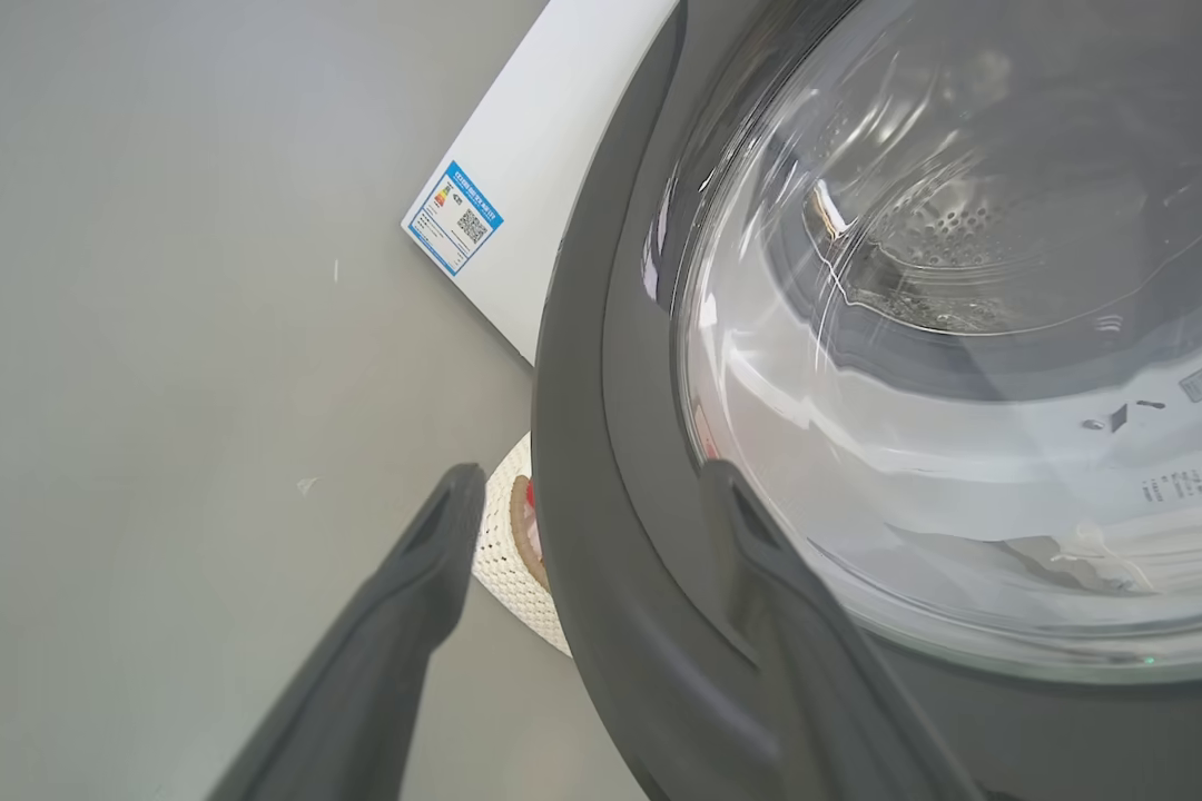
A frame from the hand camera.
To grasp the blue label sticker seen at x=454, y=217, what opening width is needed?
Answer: 7.2 centimetres
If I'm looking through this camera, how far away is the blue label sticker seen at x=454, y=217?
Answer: 54.4 centimetres
